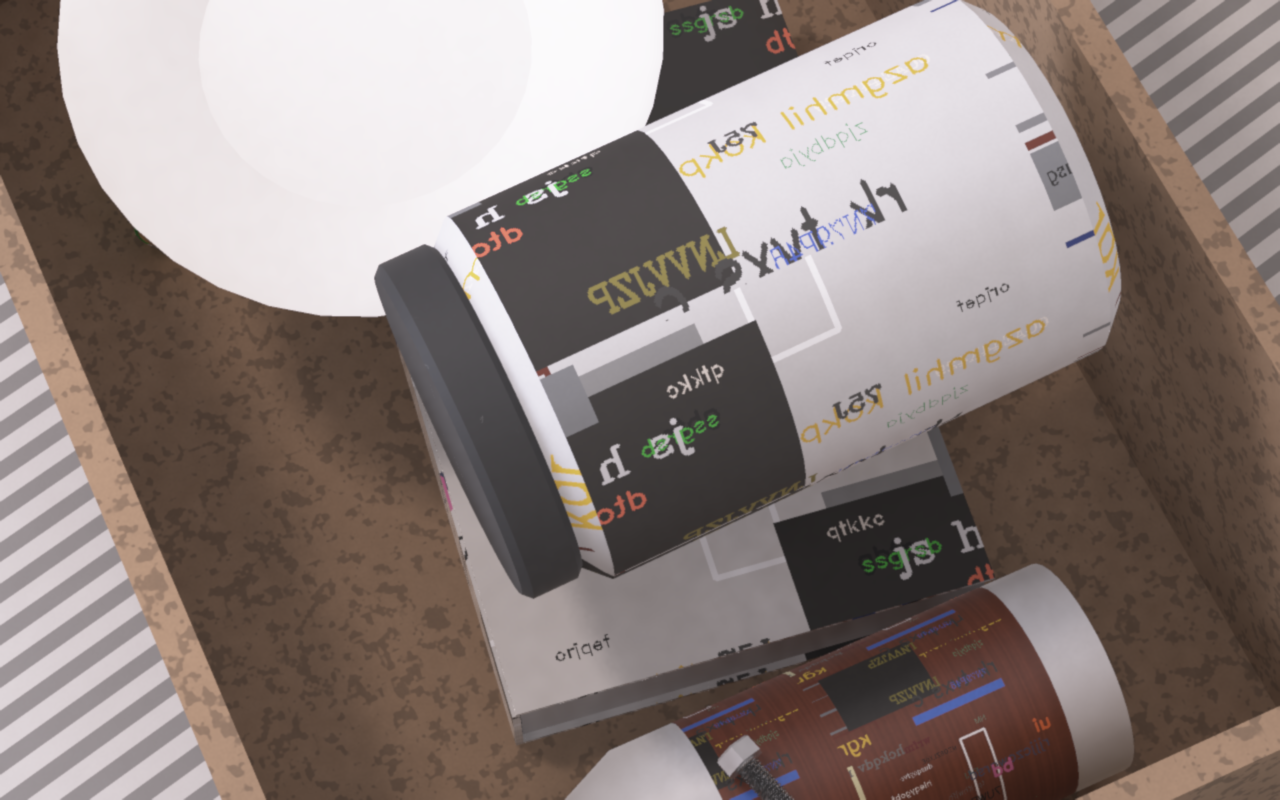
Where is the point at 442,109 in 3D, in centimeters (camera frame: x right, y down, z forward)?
(-4.9, -7.2, 76.0)

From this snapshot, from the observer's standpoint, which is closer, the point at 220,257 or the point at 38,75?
the point at 220,257

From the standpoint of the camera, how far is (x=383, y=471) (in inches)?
31.59

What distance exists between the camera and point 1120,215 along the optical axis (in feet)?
2.42

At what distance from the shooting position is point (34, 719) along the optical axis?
77.7 centimetres

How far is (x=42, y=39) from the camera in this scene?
2.822 feet

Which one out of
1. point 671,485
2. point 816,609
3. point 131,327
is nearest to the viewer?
point 671,485

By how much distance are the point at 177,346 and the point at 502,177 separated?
12.0 cm

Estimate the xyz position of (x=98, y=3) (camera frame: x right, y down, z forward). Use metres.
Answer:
(-0.134, -0.098, 0.754)

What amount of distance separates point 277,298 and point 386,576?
0.09 meters

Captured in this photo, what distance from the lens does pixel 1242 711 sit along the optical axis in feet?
2.53

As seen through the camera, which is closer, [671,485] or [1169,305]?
[671,485]

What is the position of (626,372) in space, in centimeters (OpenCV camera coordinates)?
(-0.3, -0.6, 64.3)

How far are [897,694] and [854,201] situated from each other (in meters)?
0.13

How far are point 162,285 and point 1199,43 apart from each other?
0.976 ft

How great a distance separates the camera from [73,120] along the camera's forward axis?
74.3 centimetres

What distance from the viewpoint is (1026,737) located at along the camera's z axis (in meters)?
0.72

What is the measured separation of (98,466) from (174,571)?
11.9 centimetres

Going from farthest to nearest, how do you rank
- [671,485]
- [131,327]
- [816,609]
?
[131,327], [816,609], [671,485]

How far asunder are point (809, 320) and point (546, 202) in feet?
0.21

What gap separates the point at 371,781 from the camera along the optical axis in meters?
0.77

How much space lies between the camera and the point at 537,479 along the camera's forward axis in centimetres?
64.7

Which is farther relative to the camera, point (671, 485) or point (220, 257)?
point (220, 257)
